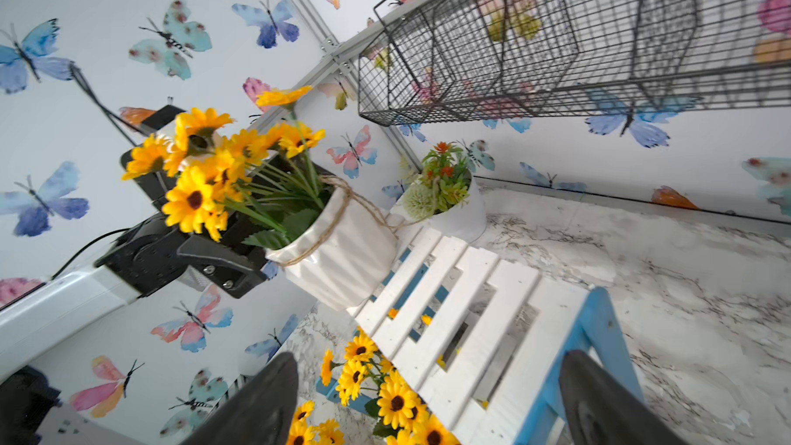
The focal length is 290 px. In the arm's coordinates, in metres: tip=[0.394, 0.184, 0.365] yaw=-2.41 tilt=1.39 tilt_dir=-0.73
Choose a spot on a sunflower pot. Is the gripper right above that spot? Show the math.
Sunflower pot: at (346, 255)
Spot straight below the gripper: (511, 444)
Error right in the image ≈ -0.096 m
Error up in the image ≈ 0.119 m
Image right, in the arm's axes = (cos(yaw), sin(yaw)) = (cos(-2.41), sin(-2.41)) = (-0.744, -0.668)
Image up, in the arm's axes = (-sin(yaw), cos(yaw)) = (0.668, -0.744)
Move = error right × image right + error up × image up = -0.096 × (-0.744, -0.668) + 0.119 × (0.668, -0.744) = (0.151, -0.024) m
Goal = tip + move = (0.394, 0.184) + (0.151, -0.024) = (0.545, 0.160) m
Distance to move = √(0.151² + (-0.024)²) = 0.153 m
Lined up (within 0.02 m)? 0.153 ≥ 0.02, so no
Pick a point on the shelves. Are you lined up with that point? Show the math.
Shelves: at (458, 328)
Spot straight below the gripper: (511, 444)
Error right in the image ≈ -0.026 m
Error up in the image ≈ 0.067 m
Image right, in the arm's axes = (cos(yaw), sin(yaw)) = (cos(-2.41), sin(-2.41)) = (-0.744, -0.668)
Image up, in the arm's axes = (-sin(yaw), cos(yaw)) = (0.668, -0.744)
Move = error right × image right + error up × image up = -0.026 × (-0.744, -0.668) + 0.067 × (0.668, -0.744) = (0.064, -0.032) m
Goal = tip + move = (0.394, 0.184) + (0.064, -0.032) = (0.458, 0.152) m
Distance to move = √(0.064² + (-0.032)²) = 0.072 m
Lined up (within 0.02 m)? 0.072 ≥ 0.02, so no
